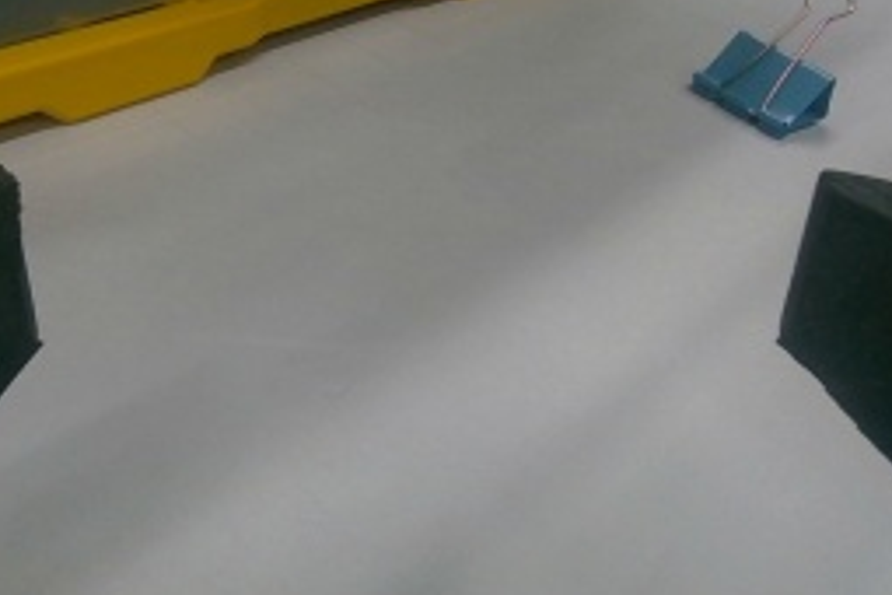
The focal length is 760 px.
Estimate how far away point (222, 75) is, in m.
0.28
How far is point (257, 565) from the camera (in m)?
0.14
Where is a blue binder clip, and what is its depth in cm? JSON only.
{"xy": [760, 82], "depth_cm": 28.0}
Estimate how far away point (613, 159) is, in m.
0.26
